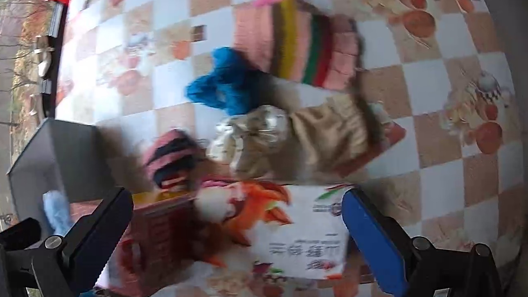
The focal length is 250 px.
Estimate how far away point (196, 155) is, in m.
0.31
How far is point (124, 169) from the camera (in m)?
0.35
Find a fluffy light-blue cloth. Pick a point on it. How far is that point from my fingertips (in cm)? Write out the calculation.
Where the fingertips would meet: at (238, 186), depth ≈ 12.9 cm
Fluffy light-blue cloth: at (229, 88), depth ≈ 25.6 cm
Forward = object depth - fingertip depth = 25.6 - 12.9 = 12.7 cm
Right of the fingertips ≈ -0.7 cm
Down from the fingertips ≈ -6.5 cm
Straight-line distance = √(forward² + right² + down²) = √(12.7² + (-0.7)² + (-6.5)²) = 14.3 cm
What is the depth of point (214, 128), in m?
0.31
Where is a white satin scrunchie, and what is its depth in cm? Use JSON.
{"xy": [243, 143], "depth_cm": 23.2}
